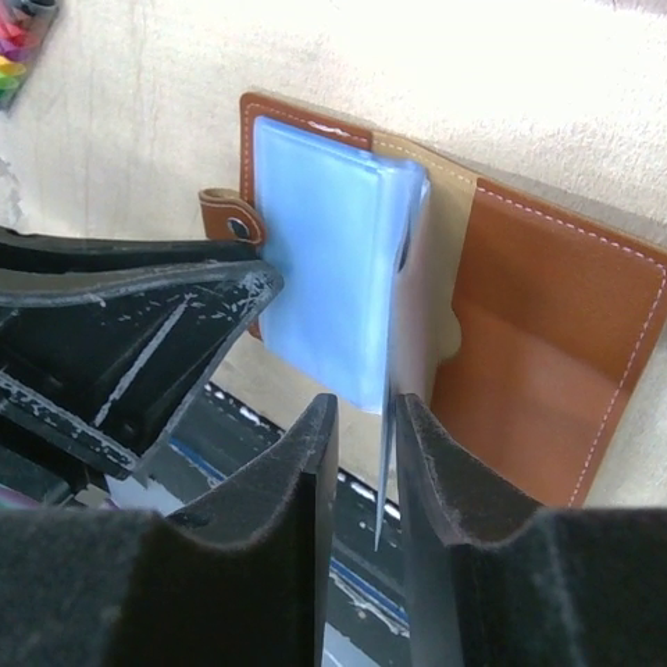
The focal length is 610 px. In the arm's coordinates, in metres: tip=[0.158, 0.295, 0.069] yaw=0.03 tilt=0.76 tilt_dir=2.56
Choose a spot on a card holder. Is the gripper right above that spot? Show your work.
Card holder: at (544, 291)
Spot straight below the gripper: (476, 326)
Offset right in the image ≈ 0.021 m
Offset up in the image ≈ 0.018 m
Image right, in the arm's axes = (cos(yaw), sin(yaw)) = (cos(0.03), sin(0.03)) = (1.000, 0.030)
Image up, in the arm's axes = (-sin(yaw), cos(yaw)) = (-0.030, 1.000)
Move = offset right × image right + offset up × image up = 0.021 × (1.000, 0.030) + 0.018 × (-0.030, 1.000) = (0.020, 0.019) m
Target = tip + move = (0.158, 0.295) + (0.020, 0.019) = (0.178, 0.314) m
Distance to move = √(0.020² + 0.019²) = 0.028 m
Lined up (within 0.02 m)? 0.028 ≥ 0.02, so no
